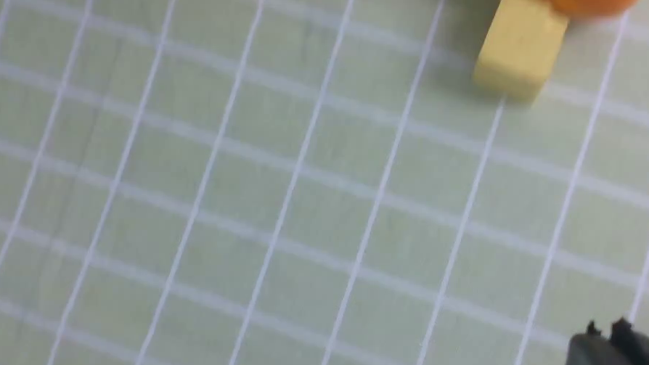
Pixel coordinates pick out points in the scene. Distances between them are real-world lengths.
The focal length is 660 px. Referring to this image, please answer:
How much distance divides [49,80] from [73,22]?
3.7 centimetres

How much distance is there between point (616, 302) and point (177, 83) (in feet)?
0.885

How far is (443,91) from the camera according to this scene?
1.202 feet

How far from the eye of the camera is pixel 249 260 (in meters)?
0.365

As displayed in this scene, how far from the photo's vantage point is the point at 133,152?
38.5cm

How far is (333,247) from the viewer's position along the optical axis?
14.24 inches

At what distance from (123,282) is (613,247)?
271 mm

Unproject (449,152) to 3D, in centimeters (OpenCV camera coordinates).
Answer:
(6.9, -1.7, 36.3)

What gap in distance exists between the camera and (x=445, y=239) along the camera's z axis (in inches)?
14.04

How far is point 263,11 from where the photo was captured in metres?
0.378

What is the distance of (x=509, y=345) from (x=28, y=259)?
0.911ft

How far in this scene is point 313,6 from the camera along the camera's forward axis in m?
0.373

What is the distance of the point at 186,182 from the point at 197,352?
95mm

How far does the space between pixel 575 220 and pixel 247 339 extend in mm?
189

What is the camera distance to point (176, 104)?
383 millimetres

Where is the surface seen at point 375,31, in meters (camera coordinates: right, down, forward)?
(0.028, -0.083, 0.368)

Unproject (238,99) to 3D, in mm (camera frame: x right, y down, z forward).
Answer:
(-48, -46, 377)

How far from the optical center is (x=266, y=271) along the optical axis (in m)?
0.363
